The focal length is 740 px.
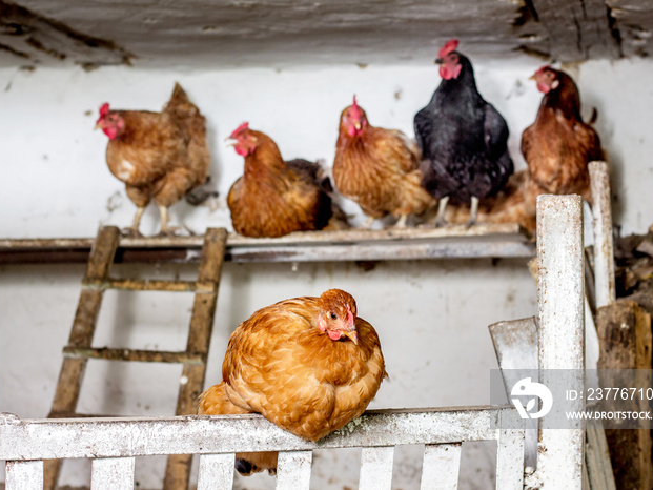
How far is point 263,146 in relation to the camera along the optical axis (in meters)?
2.96

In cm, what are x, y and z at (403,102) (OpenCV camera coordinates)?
(35, -64, 333)

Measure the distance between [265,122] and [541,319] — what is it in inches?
87.7

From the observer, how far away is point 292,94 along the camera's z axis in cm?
344

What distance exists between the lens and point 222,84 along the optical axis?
3.49 metres

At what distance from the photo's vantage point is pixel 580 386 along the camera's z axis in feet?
4.73

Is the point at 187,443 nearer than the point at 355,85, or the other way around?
the point at 187,443

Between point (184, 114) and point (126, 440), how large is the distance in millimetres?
2108

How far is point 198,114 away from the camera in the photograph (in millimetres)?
3260

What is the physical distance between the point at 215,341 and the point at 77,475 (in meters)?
0.92

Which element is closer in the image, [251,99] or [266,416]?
[266,416]

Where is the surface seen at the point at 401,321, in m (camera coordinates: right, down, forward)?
(0.34, 0.35, 3.37)

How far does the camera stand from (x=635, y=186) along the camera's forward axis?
3.12m

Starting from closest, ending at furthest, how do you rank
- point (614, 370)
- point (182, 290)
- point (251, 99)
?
1. point (614, 370)
2. point (182, 290)
3. point (251, 99)

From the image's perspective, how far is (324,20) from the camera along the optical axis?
2.78 metres

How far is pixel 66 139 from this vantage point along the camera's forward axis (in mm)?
3566

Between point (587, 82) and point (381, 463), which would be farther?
point (587, 82)

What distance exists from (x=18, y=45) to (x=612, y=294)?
2600 mm

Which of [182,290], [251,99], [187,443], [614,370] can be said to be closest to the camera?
[187,443]

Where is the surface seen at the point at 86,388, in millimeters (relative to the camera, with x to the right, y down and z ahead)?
(-1143, 684, 3523)

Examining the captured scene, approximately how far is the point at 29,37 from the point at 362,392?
2.39 meters

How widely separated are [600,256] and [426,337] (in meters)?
1.00

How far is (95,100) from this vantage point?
139 inches
